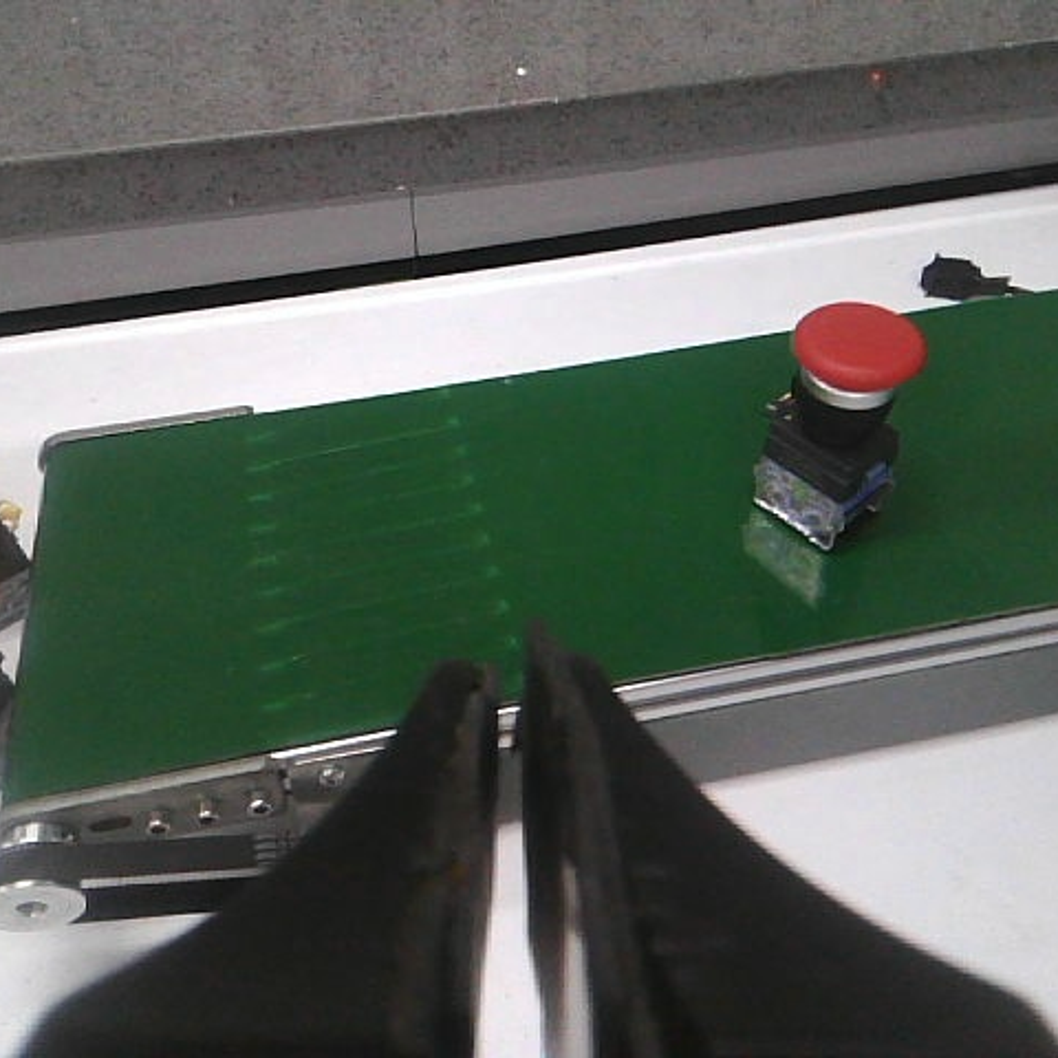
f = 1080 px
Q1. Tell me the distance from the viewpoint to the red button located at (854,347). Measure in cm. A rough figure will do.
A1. Maybe 31 centimetres.

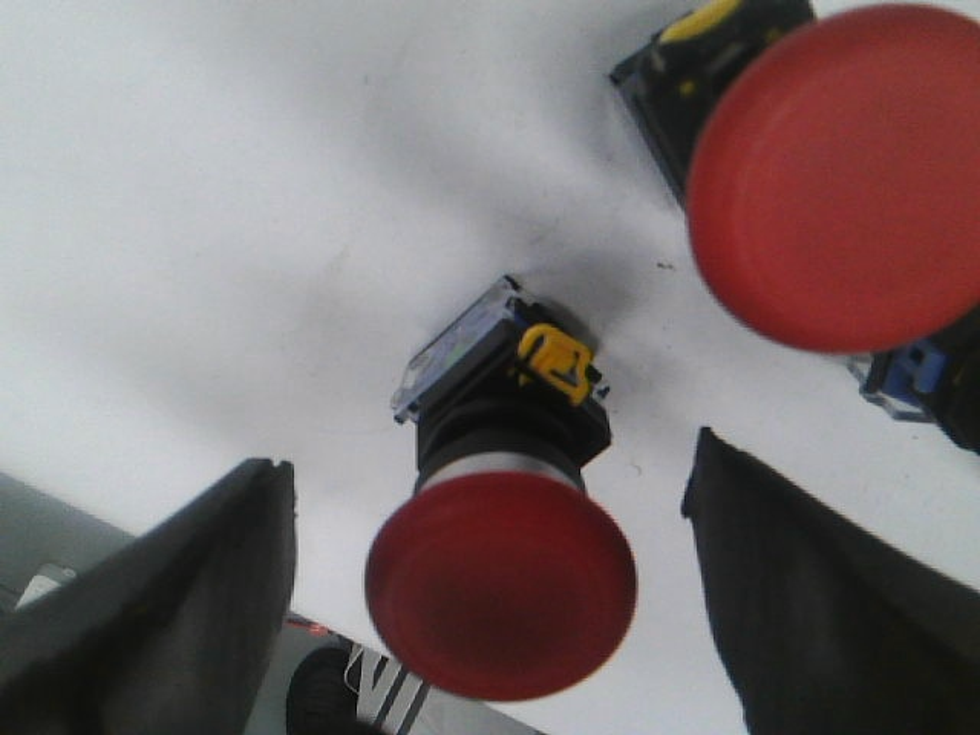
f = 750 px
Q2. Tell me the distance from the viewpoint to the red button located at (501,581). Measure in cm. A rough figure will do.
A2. Maybe 10 centimetres.

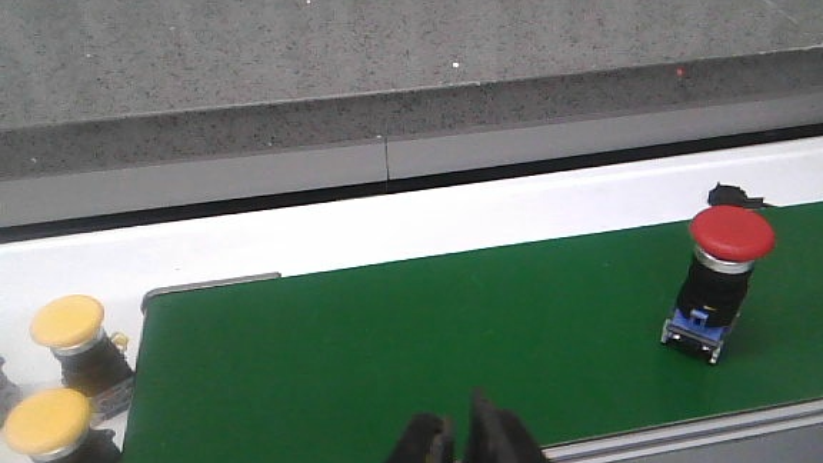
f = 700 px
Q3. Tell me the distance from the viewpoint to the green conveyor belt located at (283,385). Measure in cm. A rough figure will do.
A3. Maybe 36 centimetres.

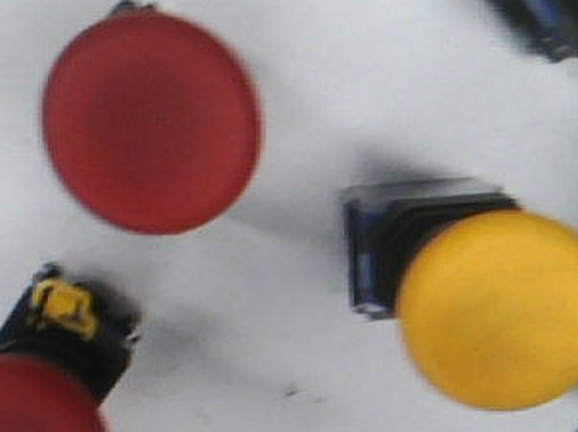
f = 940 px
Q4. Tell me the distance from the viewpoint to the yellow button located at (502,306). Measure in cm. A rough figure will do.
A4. Maybe 17 centimetres.

